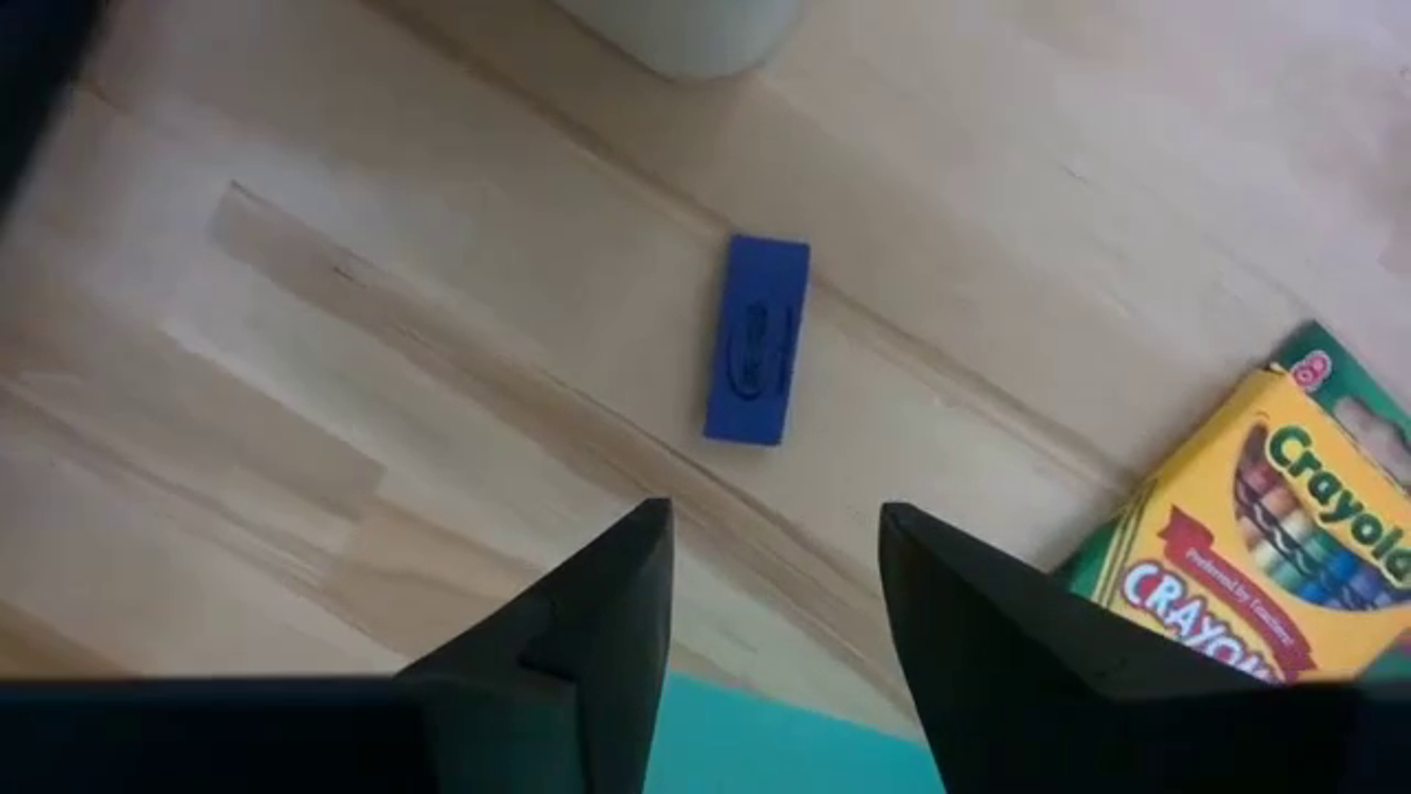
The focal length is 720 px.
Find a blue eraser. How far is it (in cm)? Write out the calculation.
Pixel: (757, 340)
Endpoints: (741, 441), (770, 238)
Span in the image = sqrt((770 - 741)^2 + (441 - 238)^2) = 205 px
Physical span ≈ 5.0 cm
Distance = focal length * physical span / span in the image = 720 * 5.0 / 205 = 17.6 cm
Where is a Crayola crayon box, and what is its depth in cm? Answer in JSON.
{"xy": [1268, 530], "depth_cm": 17.4}
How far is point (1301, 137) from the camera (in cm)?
16.9
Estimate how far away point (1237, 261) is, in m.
0.17
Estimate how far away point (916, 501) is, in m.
0.18
